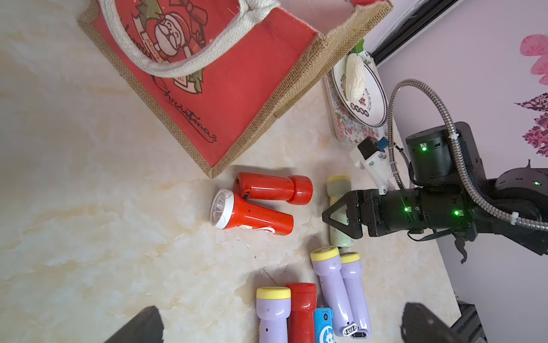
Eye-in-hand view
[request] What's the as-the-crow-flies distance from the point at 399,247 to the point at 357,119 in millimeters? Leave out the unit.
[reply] 288
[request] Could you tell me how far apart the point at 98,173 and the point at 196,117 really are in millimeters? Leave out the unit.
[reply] 123
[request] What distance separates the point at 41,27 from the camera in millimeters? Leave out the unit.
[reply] 306
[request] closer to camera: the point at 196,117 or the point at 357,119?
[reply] point at 196,117
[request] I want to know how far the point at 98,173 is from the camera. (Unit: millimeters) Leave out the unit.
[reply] 291
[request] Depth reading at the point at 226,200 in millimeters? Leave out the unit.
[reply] 314
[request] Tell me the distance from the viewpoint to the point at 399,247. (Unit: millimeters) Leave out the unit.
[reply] 560
